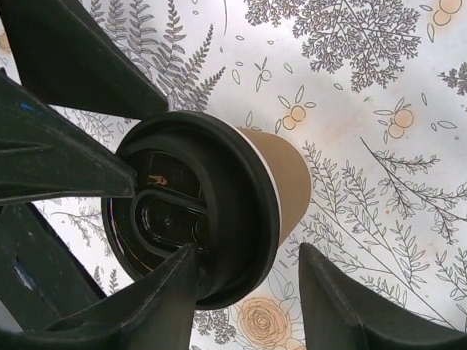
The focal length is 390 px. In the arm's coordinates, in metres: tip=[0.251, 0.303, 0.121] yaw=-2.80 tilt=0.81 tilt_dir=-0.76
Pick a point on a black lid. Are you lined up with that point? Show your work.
Black lid: pixel (205, 192)
Where the gripper would land if it went straight down: (247, 252)
Offset right in the image ≈ -0.014 m
Offset up in the image ≈ 0.024 m
Image right, in the arm's axes = (cos(yaw), sin(yaw)) = (cos(-2.80), sin(-2.80)) = (-0.942, -0.335)
Image up, in the arm's axes = (-sin(yaw), cos(yaw)) = (0.335, -0.942)
Move = offset right × image right + offset up × image up = -0.014 × (-0.942, -0.335) + 0.024 × (0.335, -0.942) = (0.021, -0.018) m
New position = tip + move = (0.251, 0.303) + (0.021, -0.018) = (0.272, 0.285) m
Distance to move = √(0.021² + (-0.018)²) = 0.028 m
Lined up (within 0.02 m)? 0.028 ≥ 0.02, so no
